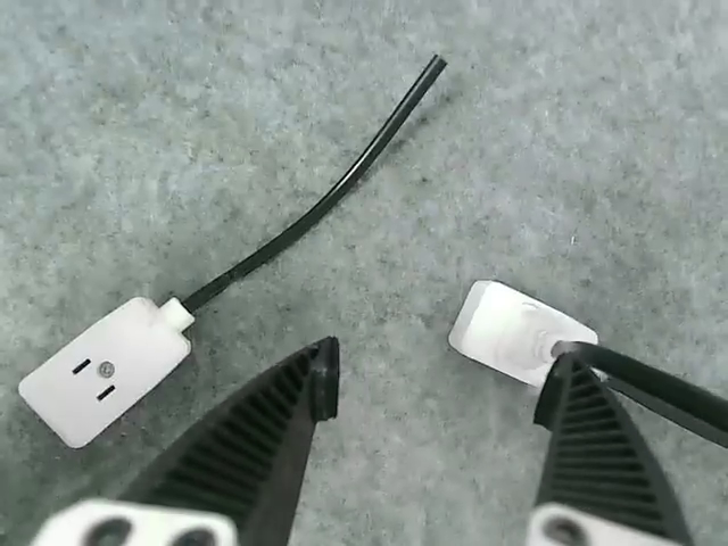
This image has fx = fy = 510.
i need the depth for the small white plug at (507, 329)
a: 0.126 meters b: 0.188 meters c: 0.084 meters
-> b: 0.188 meters
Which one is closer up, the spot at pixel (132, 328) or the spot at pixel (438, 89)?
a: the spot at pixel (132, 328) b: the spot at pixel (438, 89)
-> a: the spot at pixel (132, 328)
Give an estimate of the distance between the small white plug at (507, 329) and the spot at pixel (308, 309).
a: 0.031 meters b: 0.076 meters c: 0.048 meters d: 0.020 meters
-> b: 0.076 meters
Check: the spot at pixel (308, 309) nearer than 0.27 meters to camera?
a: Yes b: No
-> a: Yes
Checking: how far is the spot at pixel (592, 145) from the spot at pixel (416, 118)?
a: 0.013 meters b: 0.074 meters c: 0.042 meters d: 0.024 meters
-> b: 0.074 meters
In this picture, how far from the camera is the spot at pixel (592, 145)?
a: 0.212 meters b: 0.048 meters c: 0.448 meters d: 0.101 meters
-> a: 0.212 meters
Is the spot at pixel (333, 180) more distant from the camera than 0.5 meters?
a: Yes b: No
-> b: No
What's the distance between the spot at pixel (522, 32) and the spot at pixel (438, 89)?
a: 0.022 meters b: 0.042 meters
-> b: 0.042 meters
